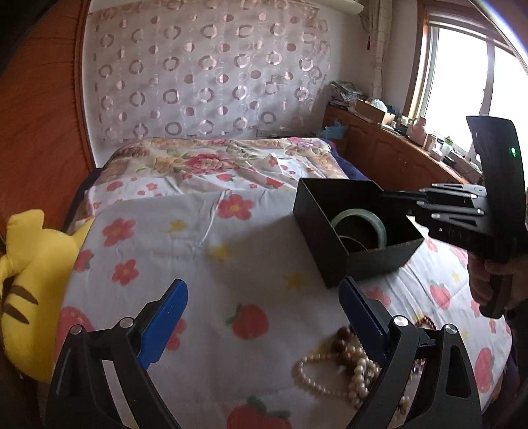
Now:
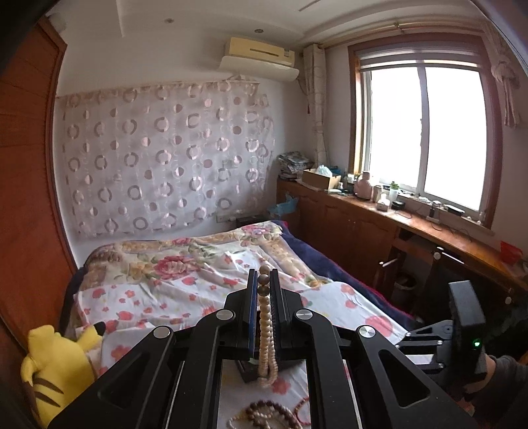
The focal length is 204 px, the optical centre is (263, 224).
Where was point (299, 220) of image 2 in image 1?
[345, 149]
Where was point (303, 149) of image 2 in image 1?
[358, 82]
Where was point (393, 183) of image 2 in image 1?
[448, 138]
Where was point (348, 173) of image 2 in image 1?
[403, 116]
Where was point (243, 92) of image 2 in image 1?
[302, 13]
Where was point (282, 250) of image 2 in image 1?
[331, 166]
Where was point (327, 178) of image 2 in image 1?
[382, 112]
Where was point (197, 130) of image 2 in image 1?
[248, 40]
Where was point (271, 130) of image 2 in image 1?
[327, 55]
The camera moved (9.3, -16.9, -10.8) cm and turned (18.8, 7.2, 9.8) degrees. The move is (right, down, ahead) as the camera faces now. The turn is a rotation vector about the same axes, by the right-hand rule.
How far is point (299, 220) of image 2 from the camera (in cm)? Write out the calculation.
Same point in image 1: (345, 149)
Lens distortion: too large to triangulate
Estimated depth ~ 209.5 cm
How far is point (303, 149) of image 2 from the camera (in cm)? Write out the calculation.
Same point in image 1: (358, 82)
Lens distortion: too large to triangulate
Estimated depth ~ 235.1 cm
